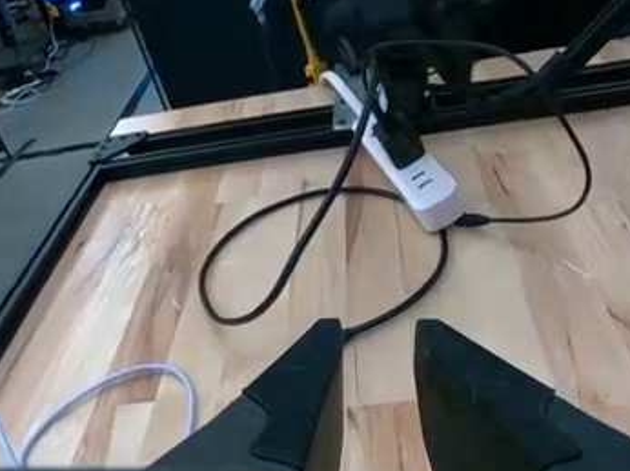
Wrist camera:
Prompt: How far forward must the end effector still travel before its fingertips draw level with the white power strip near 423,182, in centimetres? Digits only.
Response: 41

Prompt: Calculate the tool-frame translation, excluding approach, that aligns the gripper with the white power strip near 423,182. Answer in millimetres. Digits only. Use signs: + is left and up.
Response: -74, -72

